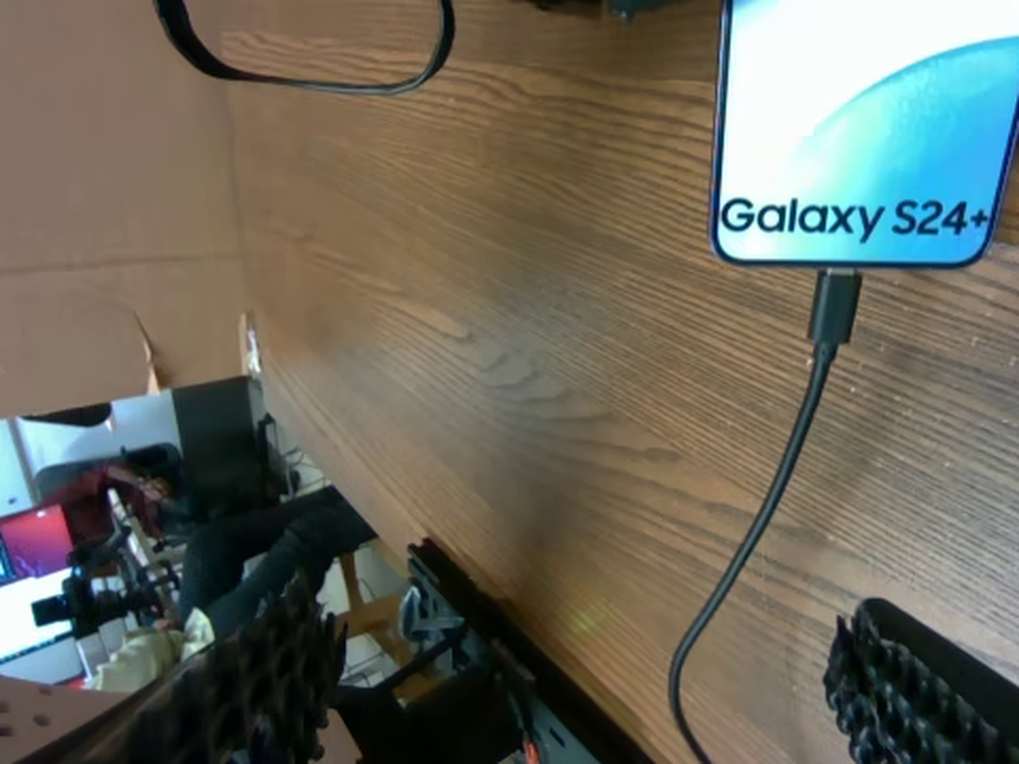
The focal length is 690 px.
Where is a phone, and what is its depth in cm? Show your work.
Location: (871, 85)
Edge pixels: (716, 133), (1017, 133)
Size in the image = 1017 − 716 = 301 px
Actual size ≈ 7.4 cm
Distance from the camera = focal length × actual size ÷ size in the image = 690 × 7.4 ÷ 301 = 17.0 cm
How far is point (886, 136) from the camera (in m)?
0.176
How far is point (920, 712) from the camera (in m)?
0.075
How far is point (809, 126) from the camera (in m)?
0.176
